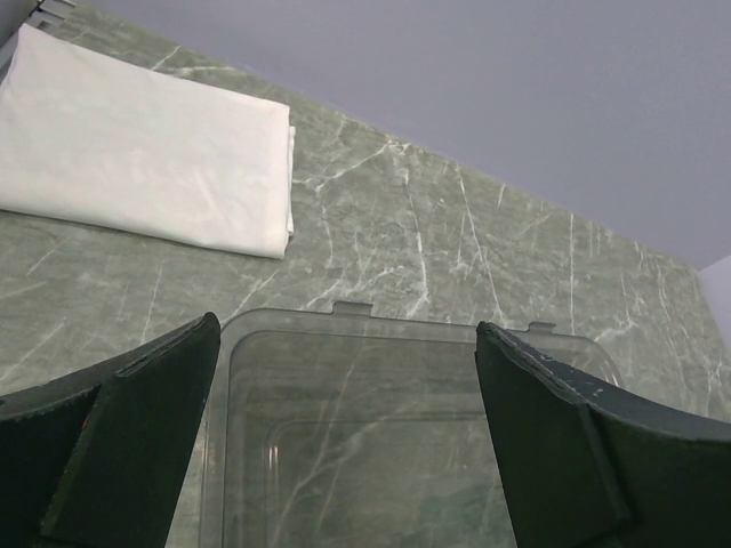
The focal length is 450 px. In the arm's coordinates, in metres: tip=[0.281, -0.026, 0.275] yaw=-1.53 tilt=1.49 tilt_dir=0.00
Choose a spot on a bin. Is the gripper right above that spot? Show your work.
Bin: pixel (366, 434)
Where the gripper would land: (209, 469)
Gap right in the picture ≈ 0.135 m
Gap up in the picture ≈ 0.044 m
Picture right, in the arm's axes = (cos(yaw), sin(yaw)) = (cos(-1.53), sin(-1.53)) = (0.041, -0.999)
Picture up, in the arm's axes = (-sin(yaw), cos(yaw)) = (0.999, 0.041)
Move = gap right × picture right + gap up × picture up = 0.135 × (0.041, -0.999) + 0.044 × (0.999, 0.041) = (0.049, -0.133) m
Goal = tip + move = (0.281, -0.026) + (0.049, -0.133) = (0.330, -0.159) m
Length of the move = √(0.049² + (-0.133)²) = 0.142 m
Lined up (within 0.02 m)? 0.142 ≥ 0.02, so no
